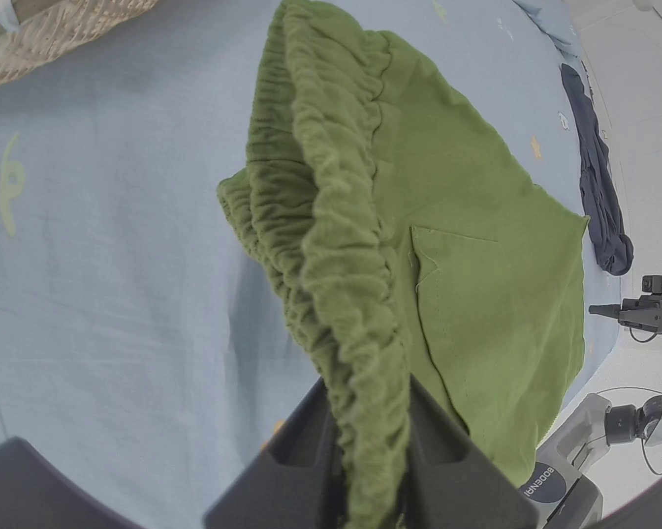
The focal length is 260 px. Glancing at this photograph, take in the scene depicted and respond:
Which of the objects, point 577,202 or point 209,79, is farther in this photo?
point 577,202

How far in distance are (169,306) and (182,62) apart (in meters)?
0.133

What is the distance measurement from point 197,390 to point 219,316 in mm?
41

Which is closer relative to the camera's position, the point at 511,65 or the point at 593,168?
the point at 511,65

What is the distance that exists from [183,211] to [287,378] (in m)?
0.104

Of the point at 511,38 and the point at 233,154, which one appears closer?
the point at 233,154

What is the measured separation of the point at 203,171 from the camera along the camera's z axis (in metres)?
0.121

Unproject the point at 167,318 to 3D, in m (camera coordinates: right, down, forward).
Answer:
(-0.080, 0.027, 0.116)

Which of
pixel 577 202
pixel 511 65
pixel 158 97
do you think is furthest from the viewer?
pixel 577 202

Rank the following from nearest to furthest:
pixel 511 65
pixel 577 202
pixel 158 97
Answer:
pixel 158 97, pixel 511 65, pixel 577 202

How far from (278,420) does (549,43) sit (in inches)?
37.08

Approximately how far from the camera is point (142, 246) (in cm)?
11.1

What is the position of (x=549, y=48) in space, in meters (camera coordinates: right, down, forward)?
(0.552, -0.554, 0.367)

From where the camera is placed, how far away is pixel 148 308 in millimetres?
113

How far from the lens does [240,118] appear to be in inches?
4.95

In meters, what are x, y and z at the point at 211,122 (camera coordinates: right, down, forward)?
(-0.066, -0.074, 0.120)

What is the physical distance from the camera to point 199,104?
0.117 m

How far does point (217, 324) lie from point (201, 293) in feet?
0.057

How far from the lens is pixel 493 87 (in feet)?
0.747

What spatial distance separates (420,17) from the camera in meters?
0.182

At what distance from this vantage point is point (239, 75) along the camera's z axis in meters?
0.123

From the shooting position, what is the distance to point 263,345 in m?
0.135

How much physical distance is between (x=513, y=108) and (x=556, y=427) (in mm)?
535
